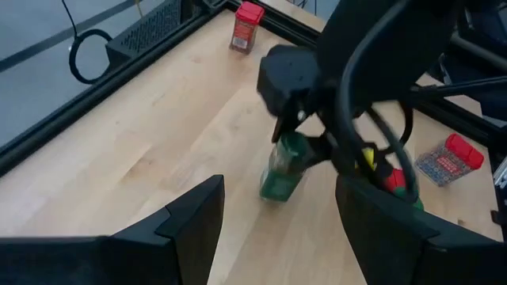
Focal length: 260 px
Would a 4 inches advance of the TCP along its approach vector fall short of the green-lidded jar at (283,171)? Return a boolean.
true
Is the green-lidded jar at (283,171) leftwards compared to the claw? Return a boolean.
false
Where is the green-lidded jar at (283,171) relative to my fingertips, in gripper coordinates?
right: 0.9 inches, then down: 3.1 inches, then forward: 7.2 inches
